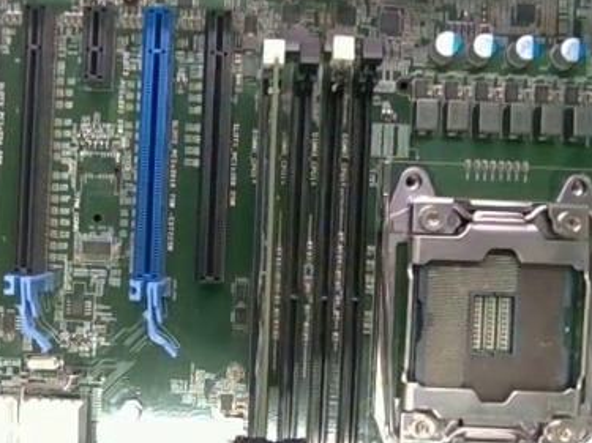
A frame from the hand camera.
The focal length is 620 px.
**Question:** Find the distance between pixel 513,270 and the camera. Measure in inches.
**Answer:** 8.5 inches

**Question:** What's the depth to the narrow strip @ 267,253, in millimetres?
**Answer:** 205 millimetres

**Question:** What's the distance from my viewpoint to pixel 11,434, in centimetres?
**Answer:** 19.8 centimetres

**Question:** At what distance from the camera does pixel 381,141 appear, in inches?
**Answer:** 8.5 inches

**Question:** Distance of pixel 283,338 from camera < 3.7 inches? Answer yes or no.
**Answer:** no

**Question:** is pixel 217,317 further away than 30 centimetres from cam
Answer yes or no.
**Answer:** no

